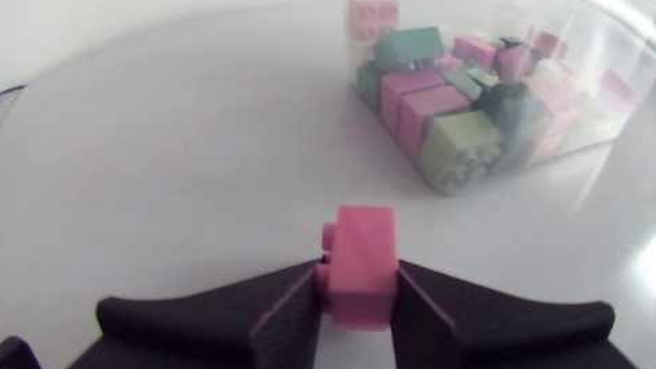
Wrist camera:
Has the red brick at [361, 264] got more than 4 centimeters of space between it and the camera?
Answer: Yes
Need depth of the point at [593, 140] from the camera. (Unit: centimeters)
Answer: Close to 18.1 centimeters.
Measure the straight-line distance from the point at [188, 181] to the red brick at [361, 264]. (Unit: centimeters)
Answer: Close to 11.4 centimeters.
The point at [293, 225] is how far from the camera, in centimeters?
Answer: Looks like 14.0 centimeters.
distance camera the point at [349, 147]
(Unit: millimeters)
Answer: About 177 millimeters.
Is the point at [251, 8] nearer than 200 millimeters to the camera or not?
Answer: No
